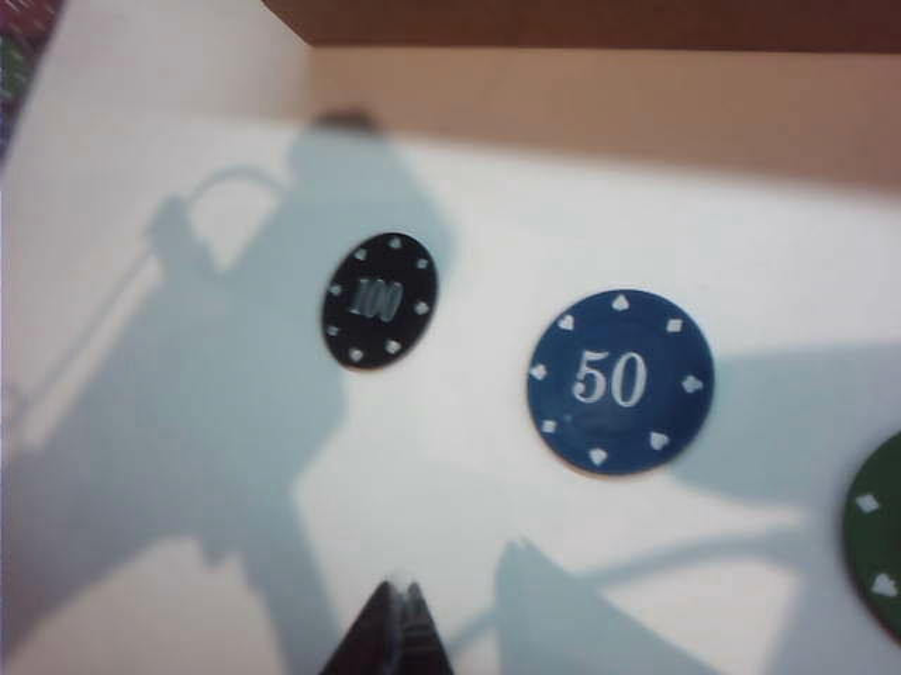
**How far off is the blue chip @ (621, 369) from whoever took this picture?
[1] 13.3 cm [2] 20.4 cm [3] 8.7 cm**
1

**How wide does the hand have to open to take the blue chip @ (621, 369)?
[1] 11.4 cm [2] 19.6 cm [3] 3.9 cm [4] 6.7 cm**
3

